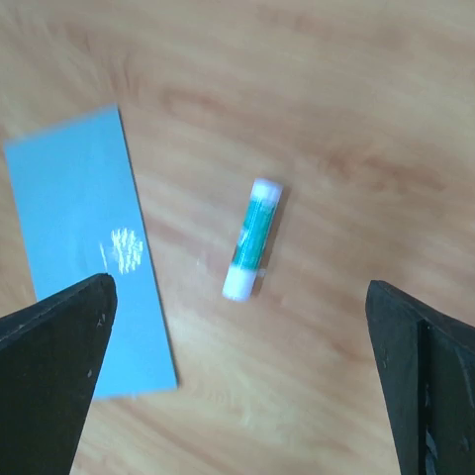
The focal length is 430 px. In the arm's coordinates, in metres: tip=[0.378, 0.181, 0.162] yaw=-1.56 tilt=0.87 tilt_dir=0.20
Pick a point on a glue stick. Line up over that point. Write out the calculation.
Glue stick: pixel (243, 266)
Where the gripper would land: (297, 253)
Error right in the picture ≈ -0.036 m
Error up in the picture ≈ -0.009 m
Picture right, in the arm's axes = (cos(yaw), sin(yaw)) = (cos(-1.56), sin(-1.56)) = (0.011, -1.000)
Picture up, in the arm's axes = (-sin(yaw), cos(yaw)) = (1.000, 0.011)
Move = error right × picture right + error up × picture up = -0.036 × (0.011, -1.000) + (-0.009) × (1.000, 0.011) = (-0.009, 0.036) m
Goal = tip + move = (0.378, 0.181) + (-0.009, 0.036) = (0.369, 0.217) m
Distance to move = √((-0.009)² + 0.036²) = 0.037 m
Lined up before the move (within 0.02 m)? 0.037 ≥ 0.02, so no
